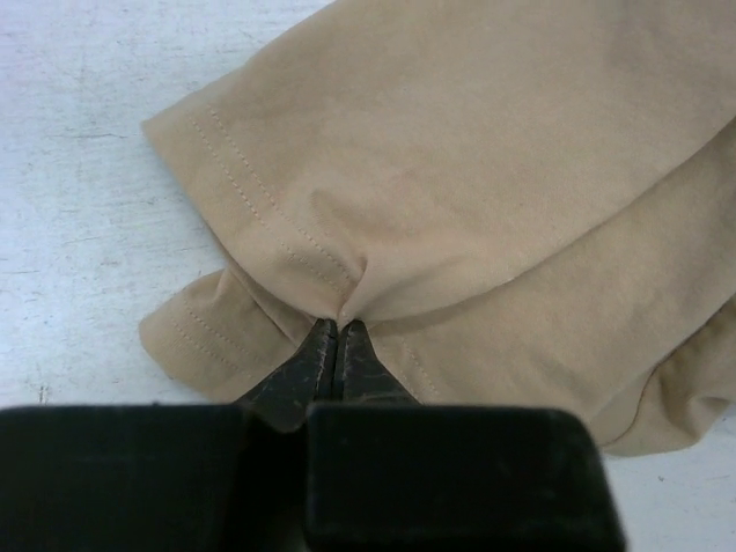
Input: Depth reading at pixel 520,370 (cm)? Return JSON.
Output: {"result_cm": 15.0}
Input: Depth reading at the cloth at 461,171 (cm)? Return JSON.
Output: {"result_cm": 14.8}
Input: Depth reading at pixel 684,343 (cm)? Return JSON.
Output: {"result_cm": 16.1}
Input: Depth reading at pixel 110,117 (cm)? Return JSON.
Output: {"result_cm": 15.9}
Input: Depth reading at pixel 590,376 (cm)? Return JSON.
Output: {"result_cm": 14.8}
